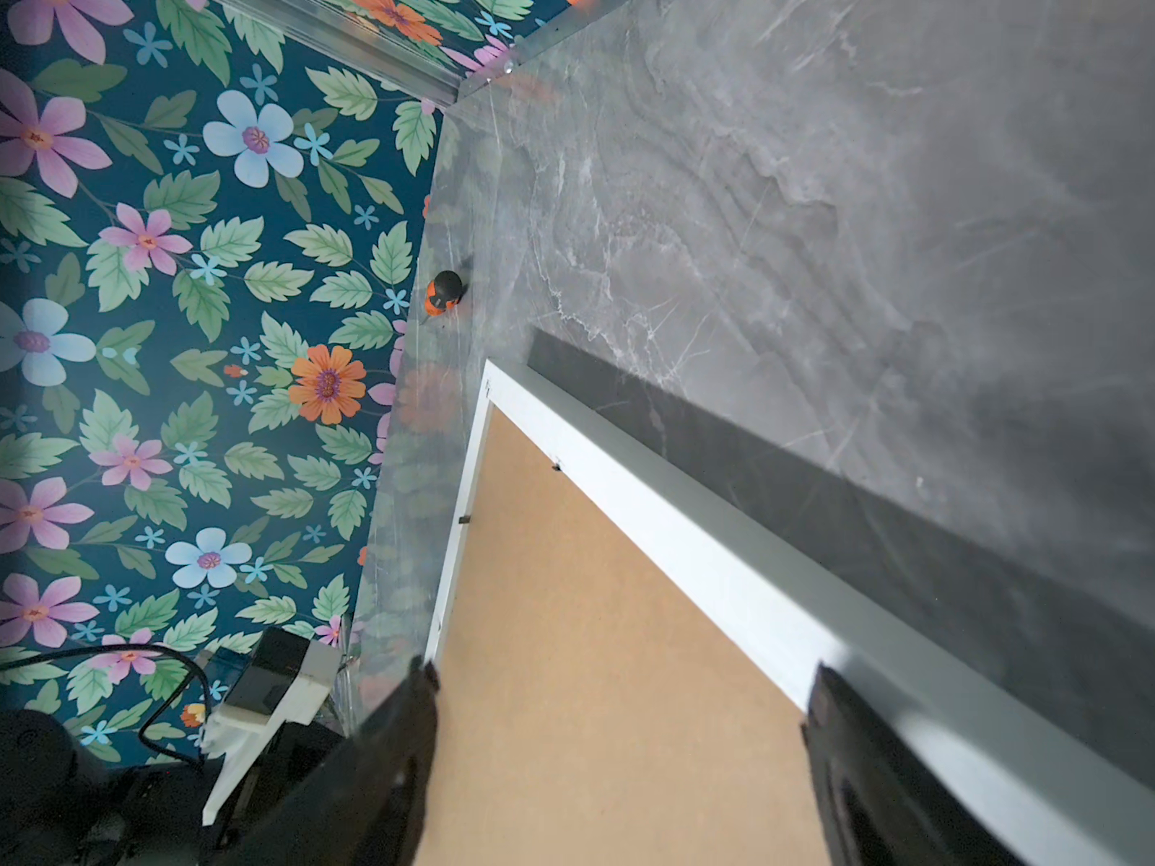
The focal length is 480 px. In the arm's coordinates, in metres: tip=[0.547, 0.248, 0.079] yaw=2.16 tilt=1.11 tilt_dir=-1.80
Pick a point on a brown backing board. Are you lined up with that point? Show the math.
Brown backing board: at (621, 744)
Going straight down, the gripper lands at: (745, 666)
Error right in the picture ≈ -0.067 m
Error up in the picture ≈ -0.035 m
Picture right, in the arm's axes = (cos(yaw), sin(yaw)) = (cos(2.16), sin(2.16)) = (-0.556, 0.831)
Picture up, in the arm's axes = (-sin(yaw), cos(yaw)) = (-0.831, -0.556)
Move = error right * picture right + error up * picture up = -0.067 * (-0.556, 0.831) + (-0.035) * (-0.831, -0.556) = (0.066, -0.036) m
New position = tip + move = (0.547, 0.248) + (0.066, -0.036) = (0.613, 0.212) m
Length of the move = sqrt(0.066^2 + (-0.036)^2) = 0.075 m
Lined up (within 0.02 m)? 0.075 >= 0.02, so no
